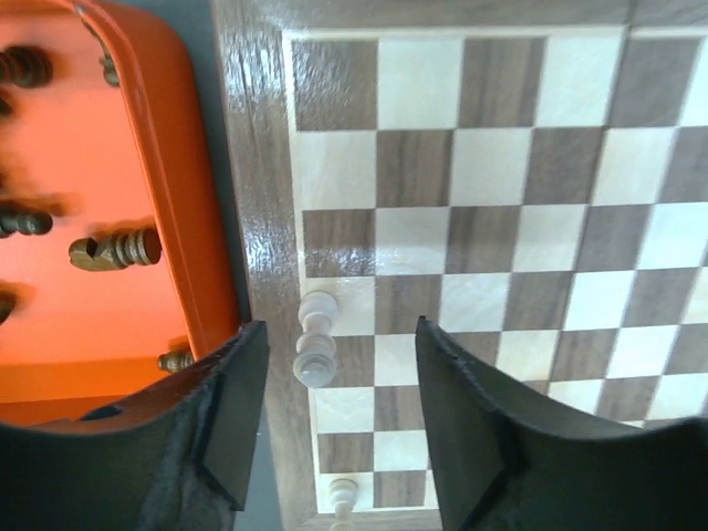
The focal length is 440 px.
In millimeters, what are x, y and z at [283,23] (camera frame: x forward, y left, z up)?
(146, 24, 83)

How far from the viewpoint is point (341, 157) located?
166mm

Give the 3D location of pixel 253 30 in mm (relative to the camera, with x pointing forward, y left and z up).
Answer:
(146, 34, 81)

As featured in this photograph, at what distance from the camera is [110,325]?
0.219 meters

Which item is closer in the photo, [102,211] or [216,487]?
[216,487]

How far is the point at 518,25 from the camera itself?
0.148m

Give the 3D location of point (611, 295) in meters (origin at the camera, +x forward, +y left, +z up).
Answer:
(0.196, -0.118, -0.012)

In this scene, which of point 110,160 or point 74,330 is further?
point 74,330

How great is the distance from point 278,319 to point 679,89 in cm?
18.3

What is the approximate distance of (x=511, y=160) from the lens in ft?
0.551

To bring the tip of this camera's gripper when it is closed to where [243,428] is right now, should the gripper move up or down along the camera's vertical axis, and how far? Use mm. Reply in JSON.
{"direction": "down", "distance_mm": 21}

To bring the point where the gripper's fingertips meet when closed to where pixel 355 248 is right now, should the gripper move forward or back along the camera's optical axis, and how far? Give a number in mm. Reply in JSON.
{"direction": "forward", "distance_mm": 33}

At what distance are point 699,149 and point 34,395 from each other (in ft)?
1.115

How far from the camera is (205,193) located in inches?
7.01

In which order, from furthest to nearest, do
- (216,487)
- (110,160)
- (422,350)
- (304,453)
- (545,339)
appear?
1. (304,453)
2. (545,339)
3. (110,160)
4. (422,350)
5. (216,487)

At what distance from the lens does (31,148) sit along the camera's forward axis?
0.591ft

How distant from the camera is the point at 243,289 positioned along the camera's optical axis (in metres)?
0.211

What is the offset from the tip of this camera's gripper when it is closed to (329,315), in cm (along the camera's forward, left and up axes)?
(3.9, 0.7, 0.0)

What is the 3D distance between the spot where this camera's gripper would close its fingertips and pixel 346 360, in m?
0.063

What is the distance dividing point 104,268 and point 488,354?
0.597ft

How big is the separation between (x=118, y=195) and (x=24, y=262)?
6.1cm

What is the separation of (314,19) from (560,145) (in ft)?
0.334

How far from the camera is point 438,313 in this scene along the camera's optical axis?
197 millimetres

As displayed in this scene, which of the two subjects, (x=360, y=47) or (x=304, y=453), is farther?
(x=304, y=453)

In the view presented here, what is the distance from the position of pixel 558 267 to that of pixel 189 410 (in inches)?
6.53

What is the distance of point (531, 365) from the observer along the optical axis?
212mm

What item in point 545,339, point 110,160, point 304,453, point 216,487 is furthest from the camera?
point 304,453
